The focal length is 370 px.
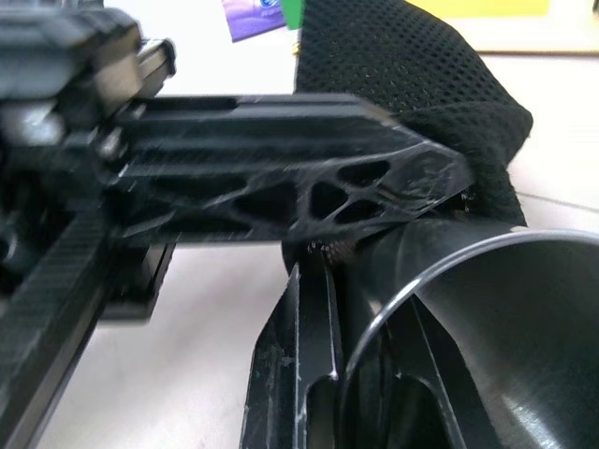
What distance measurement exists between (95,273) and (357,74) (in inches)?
2.89

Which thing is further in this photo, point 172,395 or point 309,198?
point 172,395

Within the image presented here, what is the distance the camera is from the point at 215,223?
0.221 ft

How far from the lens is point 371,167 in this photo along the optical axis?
6.8 cm

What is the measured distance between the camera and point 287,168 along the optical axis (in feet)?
0.21

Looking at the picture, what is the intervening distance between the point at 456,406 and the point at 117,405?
13.0cm

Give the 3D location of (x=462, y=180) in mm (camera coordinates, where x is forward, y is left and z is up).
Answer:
(77, -35, 9)

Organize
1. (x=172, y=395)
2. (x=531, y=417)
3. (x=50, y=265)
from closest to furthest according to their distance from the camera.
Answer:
(x=50, y=265)
(x=531, y=417)
(x=172, y=395)

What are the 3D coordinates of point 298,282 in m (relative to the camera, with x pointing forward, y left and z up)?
(0.068, 0.000, -0.011)

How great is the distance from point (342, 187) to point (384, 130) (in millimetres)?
12

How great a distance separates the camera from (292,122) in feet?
0.20

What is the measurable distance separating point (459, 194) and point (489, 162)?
0.01 meters

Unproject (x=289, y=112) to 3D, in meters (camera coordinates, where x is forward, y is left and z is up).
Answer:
(0.062, 0.001, 0.019)

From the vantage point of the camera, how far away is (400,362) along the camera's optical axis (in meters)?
0.06

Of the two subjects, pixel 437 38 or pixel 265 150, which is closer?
pixel 265 150

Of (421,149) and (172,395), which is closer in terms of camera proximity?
(421,149)

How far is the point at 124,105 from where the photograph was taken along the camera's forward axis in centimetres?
6.6

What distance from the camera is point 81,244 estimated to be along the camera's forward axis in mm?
64

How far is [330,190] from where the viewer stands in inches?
2.70

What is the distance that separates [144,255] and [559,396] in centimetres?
9.8

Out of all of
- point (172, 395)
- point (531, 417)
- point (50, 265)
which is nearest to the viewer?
point (50, 265)

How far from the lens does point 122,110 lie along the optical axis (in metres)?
0.07

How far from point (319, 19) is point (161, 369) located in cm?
13.4
